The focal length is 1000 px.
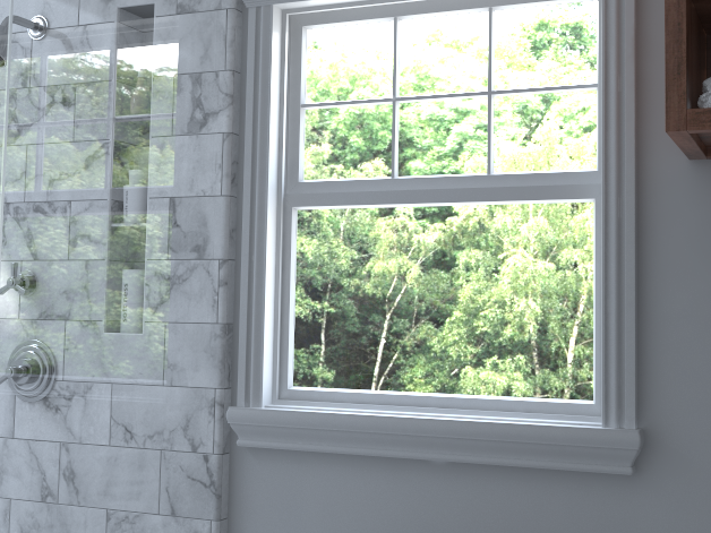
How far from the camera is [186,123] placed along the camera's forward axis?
5.96 meters

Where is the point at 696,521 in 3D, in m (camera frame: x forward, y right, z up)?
(2.08, 0.71, -0.53)

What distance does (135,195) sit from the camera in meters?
5.57

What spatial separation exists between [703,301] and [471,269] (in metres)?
12.7

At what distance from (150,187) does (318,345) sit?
9.43 meters

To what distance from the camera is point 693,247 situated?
83.0 inches

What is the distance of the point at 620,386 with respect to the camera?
7.03 feet

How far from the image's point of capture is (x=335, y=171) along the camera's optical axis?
1552 centimetres

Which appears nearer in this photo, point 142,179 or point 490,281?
point 142,179

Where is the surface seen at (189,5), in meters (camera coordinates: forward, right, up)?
(6.31, -1.04, 1.64)

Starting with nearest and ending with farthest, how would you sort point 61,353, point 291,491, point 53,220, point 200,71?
point 291,491, point 61,353, point 53,220, point 200,71

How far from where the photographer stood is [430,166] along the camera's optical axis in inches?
603

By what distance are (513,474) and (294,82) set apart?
1.14m

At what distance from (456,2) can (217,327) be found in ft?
3.30

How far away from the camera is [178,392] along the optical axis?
17.0ft

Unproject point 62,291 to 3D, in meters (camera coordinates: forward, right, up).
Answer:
(5.06, -1.44, -0.12)

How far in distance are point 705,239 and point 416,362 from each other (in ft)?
41.4

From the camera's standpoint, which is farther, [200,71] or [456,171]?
[456,171]

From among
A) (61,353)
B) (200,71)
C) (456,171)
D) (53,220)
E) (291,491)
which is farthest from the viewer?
(456,171)

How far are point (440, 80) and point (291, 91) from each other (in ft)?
43.6

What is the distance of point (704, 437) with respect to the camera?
2081 mm

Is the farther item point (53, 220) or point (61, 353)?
point (53, 220)

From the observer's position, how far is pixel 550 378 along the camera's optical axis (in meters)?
14.2
